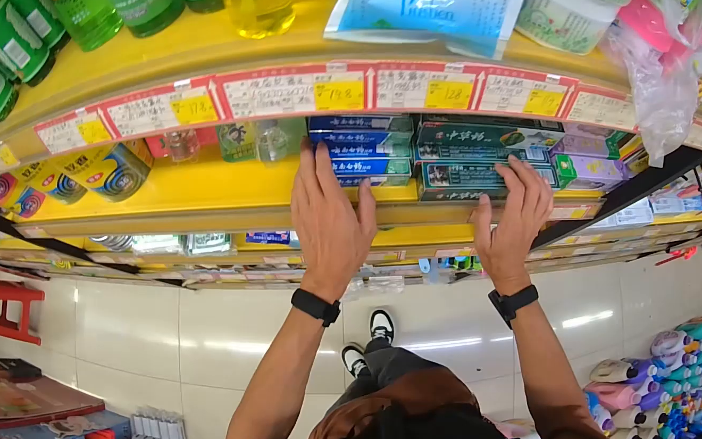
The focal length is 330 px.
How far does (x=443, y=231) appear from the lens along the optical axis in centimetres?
72.4

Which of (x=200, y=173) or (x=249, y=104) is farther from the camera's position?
(x=200, y=173)

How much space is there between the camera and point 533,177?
0.365m

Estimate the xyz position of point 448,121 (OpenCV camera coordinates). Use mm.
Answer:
(113, -113, 355)

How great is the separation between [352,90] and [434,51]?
55mm

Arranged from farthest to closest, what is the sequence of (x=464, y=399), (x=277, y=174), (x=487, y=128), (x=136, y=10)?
(x=464, y=399)
(x=277, y=174)
(x=487, y=128)
(x=136, y=10)

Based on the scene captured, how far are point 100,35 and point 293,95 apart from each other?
0.193m

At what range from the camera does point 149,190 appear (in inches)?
17.20

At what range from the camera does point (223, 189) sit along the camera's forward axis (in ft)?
1.418

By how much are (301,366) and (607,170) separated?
51.2 cm

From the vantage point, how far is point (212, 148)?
0.429m

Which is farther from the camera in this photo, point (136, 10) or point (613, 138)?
point (613, 138)

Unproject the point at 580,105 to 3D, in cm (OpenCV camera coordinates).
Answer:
(16.9, -8.3, 18.6)

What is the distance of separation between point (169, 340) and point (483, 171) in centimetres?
149.4

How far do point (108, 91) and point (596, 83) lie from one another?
1.137 feet

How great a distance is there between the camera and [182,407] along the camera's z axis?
1177 mm

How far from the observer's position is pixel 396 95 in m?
0.191

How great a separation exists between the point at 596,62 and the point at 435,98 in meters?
0.139

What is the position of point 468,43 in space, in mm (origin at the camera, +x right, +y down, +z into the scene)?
(70, -103, 163)

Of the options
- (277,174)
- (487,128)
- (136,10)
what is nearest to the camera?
(136,10)

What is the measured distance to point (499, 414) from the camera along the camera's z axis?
111.9 centimetres

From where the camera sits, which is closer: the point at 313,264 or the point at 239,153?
the point at 313,264

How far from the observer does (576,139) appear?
398 millimetres
